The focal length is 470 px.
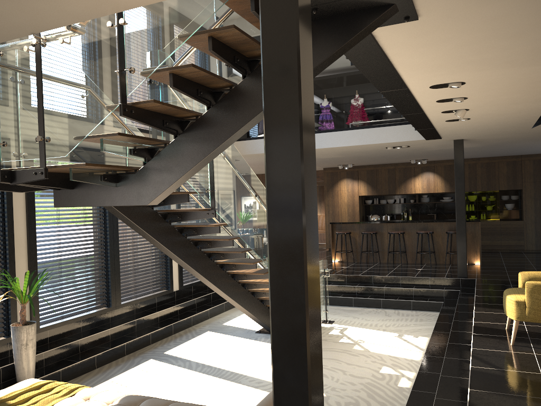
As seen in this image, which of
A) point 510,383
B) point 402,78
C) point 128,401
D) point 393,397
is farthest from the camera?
point 393,397

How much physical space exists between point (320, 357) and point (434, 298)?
24.7 ft

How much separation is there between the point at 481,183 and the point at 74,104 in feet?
41.6

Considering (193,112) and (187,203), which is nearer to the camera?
(193,112)

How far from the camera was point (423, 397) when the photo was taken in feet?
14.8

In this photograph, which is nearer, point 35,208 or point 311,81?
point 311,81

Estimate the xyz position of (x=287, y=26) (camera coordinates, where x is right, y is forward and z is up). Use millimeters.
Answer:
(72, 1962, 765)

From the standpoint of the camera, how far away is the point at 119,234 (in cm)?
747

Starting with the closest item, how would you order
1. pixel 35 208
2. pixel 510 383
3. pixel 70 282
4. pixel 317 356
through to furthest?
pixel 317 356 → pixel 510 383 → pixel 35 208 → pixel 70 282

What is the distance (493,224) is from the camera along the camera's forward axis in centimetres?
1333

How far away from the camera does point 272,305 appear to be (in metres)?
2.02

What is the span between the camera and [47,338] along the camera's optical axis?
243 inches

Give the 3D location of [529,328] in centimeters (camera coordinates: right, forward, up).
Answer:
(303, 548, -139)

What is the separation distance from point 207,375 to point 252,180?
8.15 feet

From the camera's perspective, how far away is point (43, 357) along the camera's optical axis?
5777 mm

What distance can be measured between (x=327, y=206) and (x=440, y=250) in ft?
15.8

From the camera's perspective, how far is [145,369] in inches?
241

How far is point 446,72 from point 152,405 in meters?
3.66

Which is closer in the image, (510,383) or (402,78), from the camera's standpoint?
(510,383)

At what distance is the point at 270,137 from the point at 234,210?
3396 millimetres

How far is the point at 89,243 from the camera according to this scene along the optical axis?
694 centimetres

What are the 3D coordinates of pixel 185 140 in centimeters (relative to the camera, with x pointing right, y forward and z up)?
(-60, 332, 49)

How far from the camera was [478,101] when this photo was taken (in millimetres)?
5619
